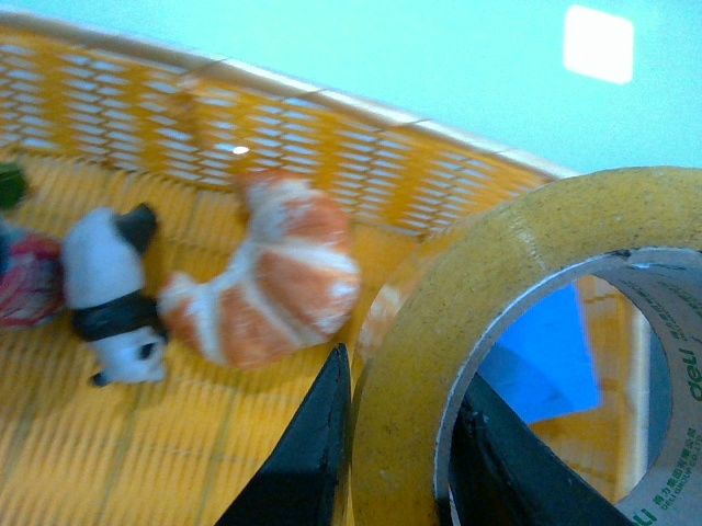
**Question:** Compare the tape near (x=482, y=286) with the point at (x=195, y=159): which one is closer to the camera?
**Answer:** tape near (x=482, y=286)

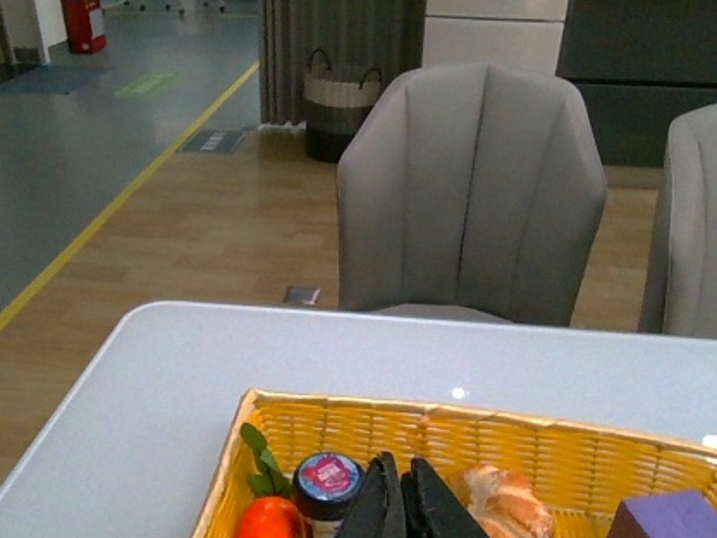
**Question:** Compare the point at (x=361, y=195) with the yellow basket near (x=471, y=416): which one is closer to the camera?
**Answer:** yellow basket near (x=471, y=416)

